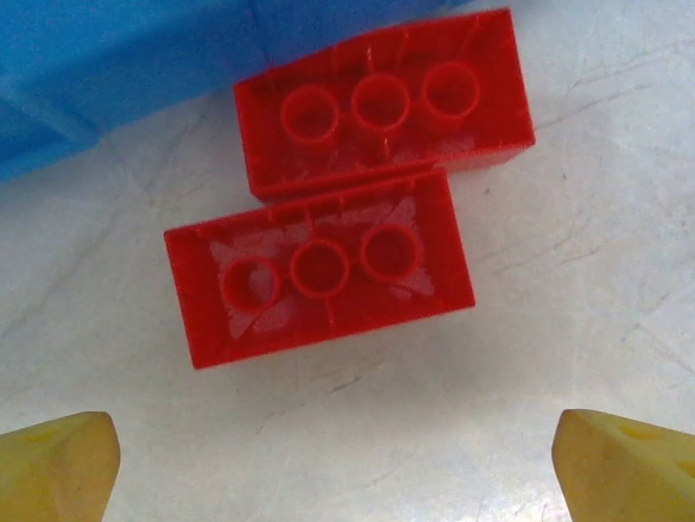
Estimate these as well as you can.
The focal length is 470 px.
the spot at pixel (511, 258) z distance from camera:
12.7 cm
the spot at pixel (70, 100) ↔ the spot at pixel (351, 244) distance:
6.4 cm
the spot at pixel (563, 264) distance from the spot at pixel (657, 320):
3.0 cm
